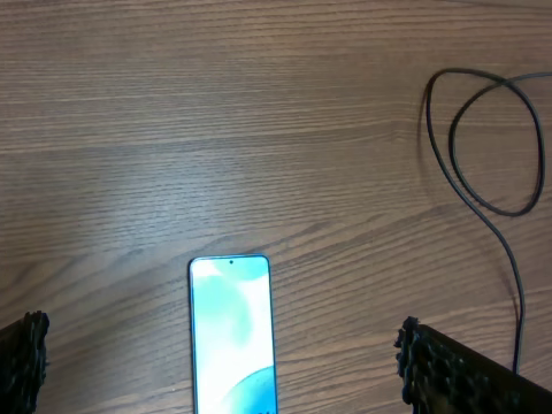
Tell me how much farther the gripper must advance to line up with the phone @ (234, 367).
0.162 m.

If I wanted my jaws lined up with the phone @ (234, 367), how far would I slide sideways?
0.007 m right.

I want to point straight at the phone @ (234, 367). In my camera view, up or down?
Down.

